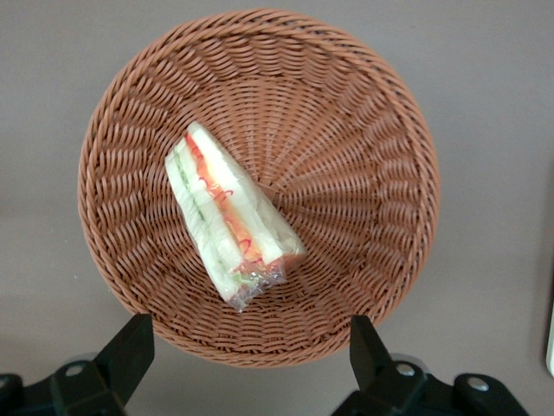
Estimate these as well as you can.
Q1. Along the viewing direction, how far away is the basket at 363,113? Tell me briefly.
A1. Along the camera's viewing axis, the basket at 363,113 is 282 millimeters out.

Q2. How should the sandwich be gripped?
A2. Grip it gently across its narrow sides so the soft bread and filling aren't squashed.

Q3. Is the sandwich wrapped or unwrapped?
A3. It is wrapped in clear plastic.

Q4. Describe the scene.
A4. A round, reddish-brown woven basket sits on a plain grey surface, with a plastic-wrapped sandwich lying inside it. Two black gripper fingers reach in from the bottom edge, and part of a white object shows at the right edge.

